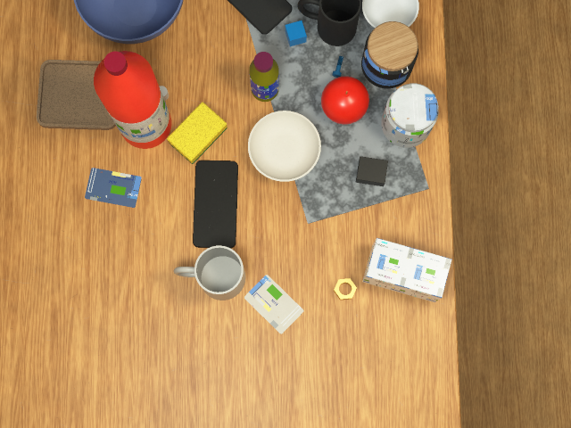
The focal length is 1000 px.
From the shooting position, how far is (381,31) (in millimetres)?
1597

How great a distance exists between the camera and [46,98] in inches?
66.12

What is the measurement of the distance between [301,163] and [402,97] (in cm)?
20.5

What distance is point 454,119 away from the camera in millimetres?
2587

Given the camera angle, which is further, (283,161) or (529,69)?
(529,69)

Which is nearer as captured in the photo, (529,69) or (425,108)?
(425,108)

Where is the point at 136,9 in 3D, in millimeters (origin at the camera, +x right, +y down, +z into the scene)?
(-255, -351, 1708)

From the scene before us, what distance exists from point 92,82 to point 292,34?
1.139ft

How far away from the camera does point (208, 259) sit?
1.606 metres

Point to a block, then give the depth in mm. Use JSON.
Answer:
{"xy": [295, 33], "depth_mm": 1671}

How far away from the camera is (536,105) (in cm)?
259.5

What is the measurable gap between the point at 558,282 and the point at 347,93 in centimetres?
113.8

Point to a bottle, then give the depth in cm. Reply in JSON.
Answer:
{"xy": [133, 98], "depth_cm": 142.7}

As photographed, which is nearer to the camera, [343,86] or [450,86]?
[343,86]

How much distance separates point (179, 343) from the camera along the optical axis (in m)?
1.607

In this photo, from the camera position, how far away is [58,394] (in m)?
1.592

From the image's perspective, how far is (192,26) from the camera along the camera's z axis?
1707 millimetres

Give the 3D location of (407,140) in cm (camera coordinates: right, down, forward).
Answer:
(19.7, -11.9, 161.3)

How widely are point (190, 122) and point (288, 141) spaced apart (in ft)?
0.544
